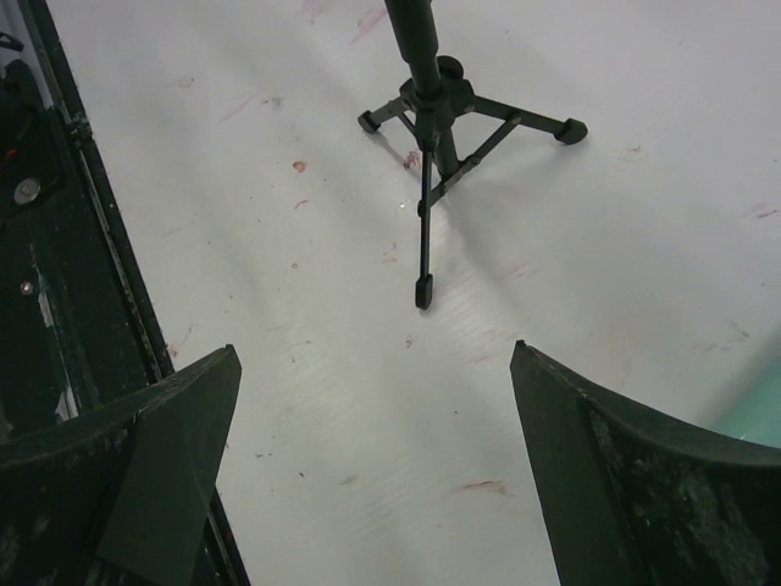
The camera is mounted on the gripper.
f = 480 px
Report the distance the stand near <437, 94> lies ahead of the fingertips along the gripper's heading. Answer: 165 millimeters
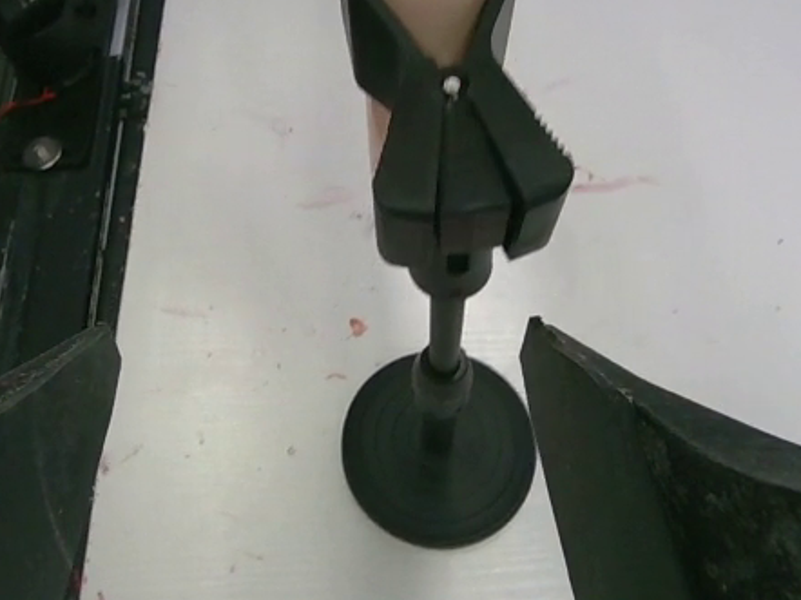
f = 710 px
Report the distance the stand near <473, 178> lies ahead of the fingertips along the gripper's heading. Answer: 18 millimeters
